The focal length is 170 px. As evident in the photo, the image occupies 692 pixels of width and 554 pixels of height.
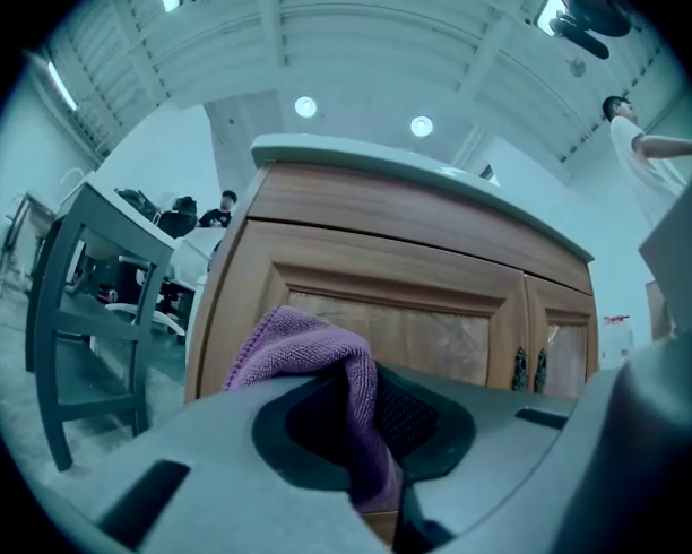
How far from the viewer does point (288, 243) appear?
12.4 centimetres

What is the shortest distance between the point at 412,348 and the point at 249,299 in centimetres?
12.0

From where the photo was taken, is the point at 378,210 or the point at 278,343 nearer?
the point at 278,343

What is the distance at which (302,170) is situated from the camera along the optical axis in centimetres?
14.5

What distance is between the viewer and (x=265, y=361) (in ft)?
0.252

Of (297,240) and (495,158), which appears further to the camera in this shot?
(495,158)

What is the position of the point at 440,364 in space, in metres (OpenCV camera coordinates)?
(0.070, 0.066, 0.109)

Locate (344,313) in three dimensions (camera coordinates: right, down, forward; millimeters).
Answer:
(-1, 26, 118)

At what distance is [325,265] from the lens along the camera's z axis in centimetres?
12.1

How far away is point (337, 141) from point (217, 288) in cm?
16.7

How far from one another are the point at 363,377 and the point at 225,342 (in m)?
0.094

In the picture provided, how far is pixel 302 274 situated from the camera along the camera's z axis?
120 millimetres

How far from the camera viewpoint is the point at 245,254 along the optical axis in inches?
4.73

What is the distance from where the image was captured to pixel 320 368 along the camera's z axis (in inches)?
3.21

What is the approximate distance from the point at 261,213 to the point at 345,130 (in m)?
5.244

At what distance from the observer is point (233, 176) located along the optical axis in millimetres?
4785

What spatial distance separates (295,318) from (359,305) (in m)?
0.044

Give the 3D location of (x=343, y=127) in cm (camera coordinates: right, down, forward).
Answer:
(-11.2, -391.0, 362.7)

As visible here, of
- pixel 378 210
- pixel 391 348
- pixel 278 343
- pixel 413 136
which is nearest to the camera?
pixel 278 343

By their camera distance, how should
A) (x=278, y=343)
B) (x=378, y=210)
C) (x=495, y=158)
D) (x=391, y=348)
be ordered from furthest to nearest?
(x=495, y=158) → (x=378, y=210) → (x=391, y=348) → (x=278, y=343)

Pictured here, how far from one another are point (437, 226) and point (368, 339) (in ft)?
0.366

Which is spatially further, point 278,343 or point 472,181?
point 472,181

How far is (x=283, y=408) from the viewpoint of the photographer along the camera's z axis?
0.050 m
